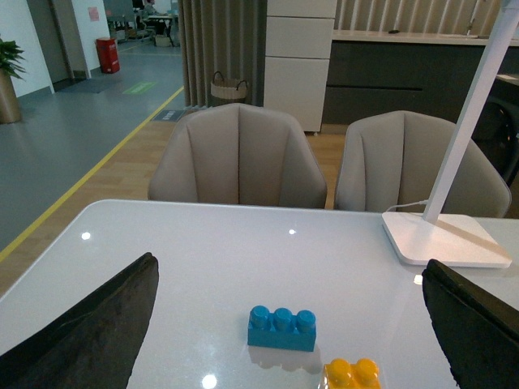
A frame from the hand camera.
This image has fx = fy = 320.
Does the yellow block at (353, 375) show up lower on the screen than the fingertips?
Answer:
yes
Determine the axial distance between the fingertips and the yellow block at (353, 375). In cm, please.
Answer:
14.9 centimeters
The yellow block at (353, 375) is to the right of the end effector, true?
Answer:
yes
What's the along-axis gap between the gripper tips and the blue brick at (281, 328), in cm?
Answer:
21.6 centimeters
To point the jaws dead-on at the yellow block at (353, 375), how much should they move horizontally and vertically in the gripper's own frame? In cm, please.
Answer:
10.4 centimeters to the right, then 30.7 centimeters down
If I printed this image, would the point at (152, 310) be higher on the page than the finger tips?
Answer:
no
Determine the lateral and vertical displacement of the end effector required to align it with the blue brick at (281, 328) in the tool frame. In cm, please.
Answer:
2.3 centimeters to the right, then 30.6 centimeters down
